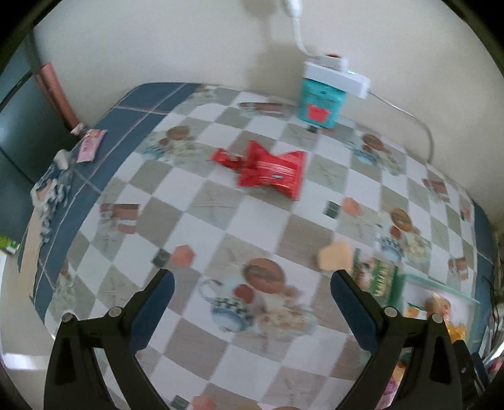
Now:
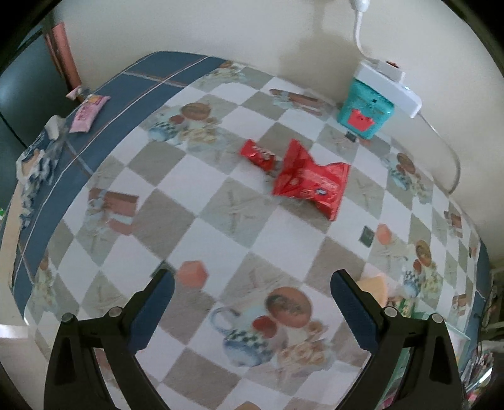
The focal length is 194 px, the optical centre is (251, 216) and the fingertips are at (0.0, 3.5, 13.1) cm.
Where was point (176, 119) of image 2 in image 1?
[164, 141]
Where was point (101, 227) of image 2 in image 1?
[111, 231]
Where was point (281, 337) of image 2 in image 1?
[260, 302]
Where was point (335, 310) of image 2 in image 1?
[308, 277]
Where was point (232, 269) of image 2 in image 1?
[213, 248]
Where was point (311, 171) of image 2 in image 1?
[267, 162]
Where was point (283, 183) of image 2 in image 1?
[246, 176]
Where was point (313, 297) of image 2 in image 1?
[285, 265]
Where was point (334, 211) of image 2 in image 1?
[294, 191]
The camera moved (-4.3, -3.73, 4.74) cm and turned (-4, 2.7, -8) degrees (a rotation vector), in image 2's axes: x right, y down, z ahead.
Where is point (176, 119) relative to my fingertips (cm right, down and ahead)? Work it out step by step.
Match in image 1: (164, 141)
Lens distortion: too large to triangulate
Depth by eye ~ 25.0 cm
Right of the camera ~ -11.2 cm
Down from the camera ~ -14.6 cm
From the fingertips = (right, down, depth) - fingertips = (-11.2, -14.6, 25.0) - (0.0, 3.5, 13.1) = (-11.2, -18.1, 11.9) cm
Would the fingertips close on that exact spot? no
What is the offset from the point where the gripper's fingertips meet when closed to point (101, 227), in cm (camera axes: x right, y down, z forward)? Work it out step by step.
Match in image 1: (111, 231)
Lens distortion: too large to triangulate
Depth by eye ~ 18.4 cm
Right of the camera ~ -18.3 cm
Down from the camera ~ 1.3 cm
From the fingertips = (right, down, depth) - fingertips = (-18.3, 1.3, 18.4) - (0.0, 3.5, 13.1) = (-18.3, -2.2, 5.3) cm
Would the fingertips close on that exact spot? no
